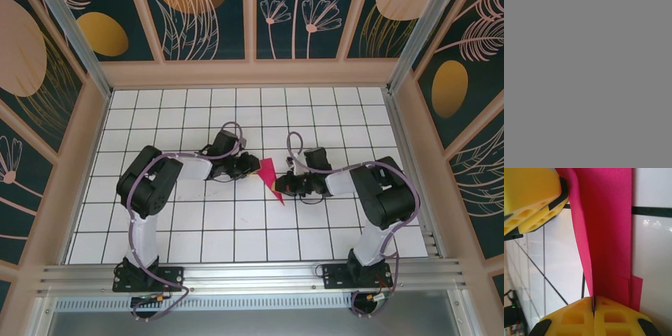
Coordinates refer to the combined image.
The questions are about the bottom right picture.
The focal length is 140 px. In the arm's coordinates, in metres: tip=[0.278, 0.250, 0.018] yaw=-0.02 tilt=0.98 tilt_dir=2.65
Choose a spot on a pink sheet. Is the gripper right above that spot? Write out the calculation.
Pink sheet: pixel (608, 231)
Going straight down, the gripper lands at: (604, 300)
Offset right in the image ≈ 0.009 m
Offset up in the image ≈ 0.048 m
Image right, in the arm's axes = (cos(yaw), sin(yaw)) = (cos(-0.02), sin(-0.02)) = (1.000, -0.020)
Image up, in the arm's axes = (-sin(yaw), cos(yaw)) = (0.020, 1.000)
Move = offset right × image right + offset up × image up = 0.009 × (1.000, -0.020) + 0.048 × (0.020, 1.000) = (0.010, 0.048) m
Goal = tip + move = (0.278, 0.250) + (0.010, 0.048) = (0.288, 0.298) m
Distance to move = √(0.010² + 0.048²) = 0.049 m
Lined up (within 0.02 m)? 0.049 ≥ 0.02, so no
